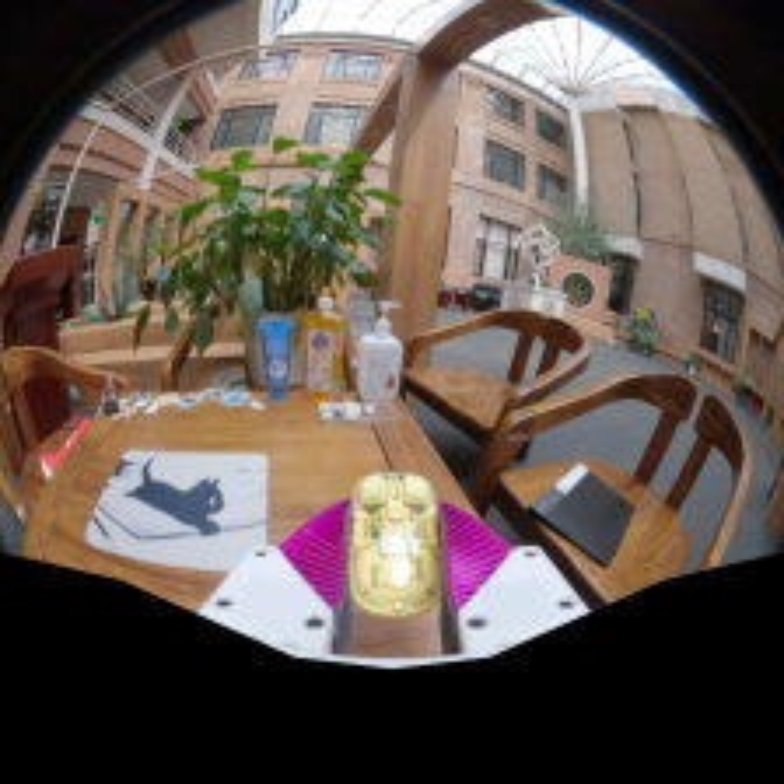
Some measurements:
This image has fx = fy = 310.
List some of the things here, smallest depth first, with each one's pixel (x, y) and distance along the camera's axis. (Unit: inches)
- cat mouse pad: [169, 509], 10.8 in
- blue tube: [278, 334], 21.4 in
- orange soap bottle: [323, 330], 21.5 in
- black folder: [582, 509], 22.2 in
- white pump bottle: [379, 365], 23.8 in
- wooden chair: [173, 365], 31.0 in
- wooden chair: [474, 404], 42.7 in
- green potted plant: [645, 323], 201.7 in
- white sculpture: [537, 243], 202.5 in

